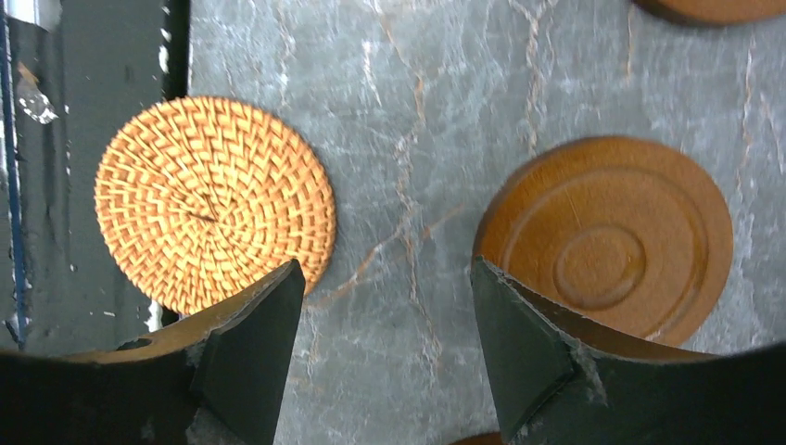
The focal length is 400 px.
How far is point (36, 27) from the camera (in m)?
0.152
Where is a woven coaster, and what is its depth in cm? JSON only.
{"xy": [213, 199], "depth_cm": 16.5}
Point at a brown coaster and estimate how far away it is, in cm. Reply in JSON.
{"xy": [611, 240], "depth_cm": 16.9}
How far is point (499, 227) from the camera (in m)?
0.165
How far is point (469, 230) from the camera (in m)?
0.176
